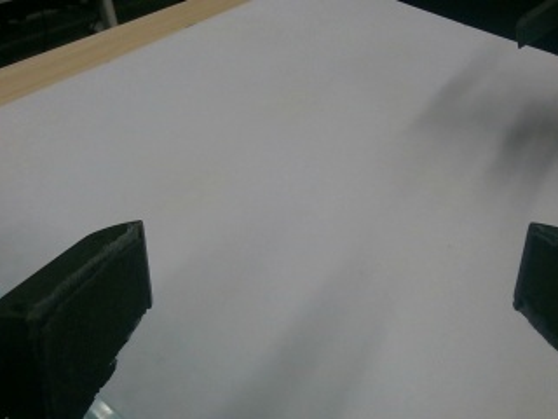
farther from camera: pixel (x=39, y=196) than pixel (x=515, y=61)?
No
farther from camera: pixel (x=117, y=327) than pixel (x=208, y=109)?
No
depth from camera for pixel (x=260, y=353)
21.3 centimeters
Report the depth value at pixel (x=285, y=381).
20.4 centimeters
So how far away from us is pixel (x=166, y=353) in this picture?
21.1 centimeters
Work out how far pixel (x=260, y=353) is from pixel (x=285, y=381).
2.0 centimeters
